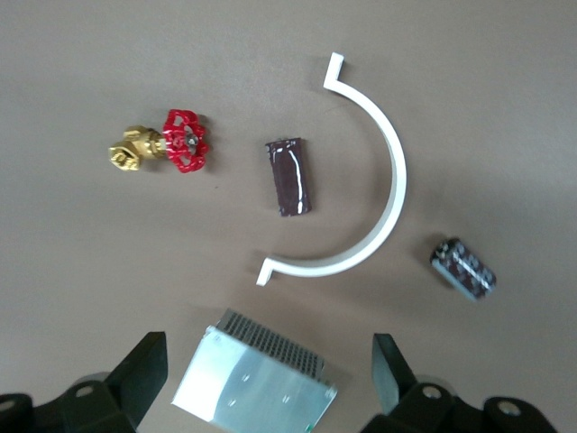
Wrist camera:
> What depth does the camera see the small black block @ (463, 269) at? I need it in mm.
Maybe 277 millimeters.
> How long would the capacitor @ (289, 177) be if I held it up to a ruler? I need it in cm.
Estimated 6.4 centimeters.
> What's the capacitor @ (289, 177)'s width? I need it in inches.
It's about 1.0 inches across.
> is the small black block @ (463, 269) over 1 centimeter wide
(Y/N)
Y
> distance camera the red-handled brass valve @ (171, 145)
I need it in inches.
Depth: 10.4 inches.
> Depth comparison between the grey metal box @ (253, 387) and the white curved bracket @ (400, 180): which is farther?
the grey metal box
